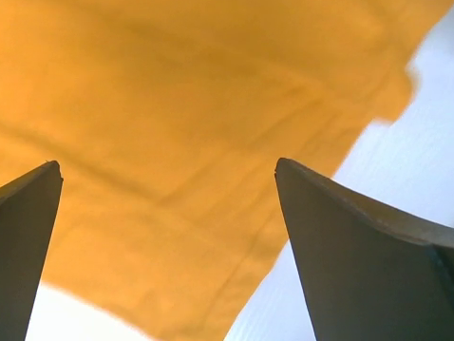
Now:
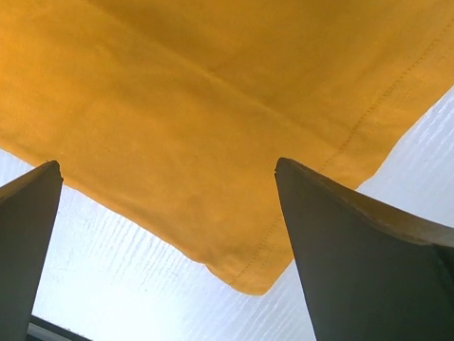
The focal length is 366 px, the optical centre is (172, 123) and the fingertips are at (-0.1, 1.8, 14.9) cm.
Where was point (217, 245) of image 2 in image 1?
[170, 325]
